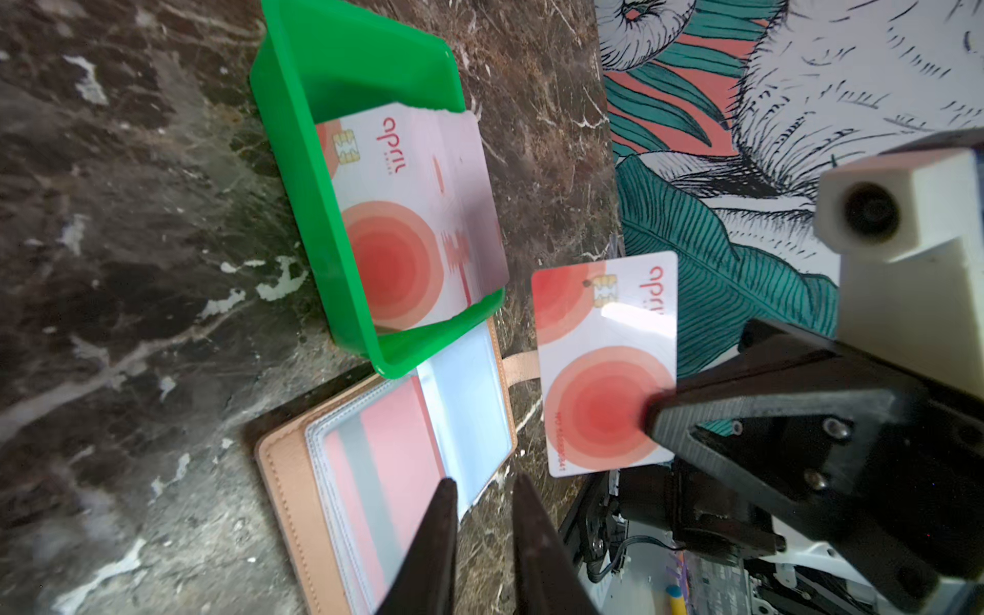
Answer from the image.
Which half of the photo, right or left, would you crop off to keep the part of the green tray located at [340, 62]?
right

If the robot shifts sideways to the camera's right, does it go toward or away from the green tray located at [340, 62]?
away from

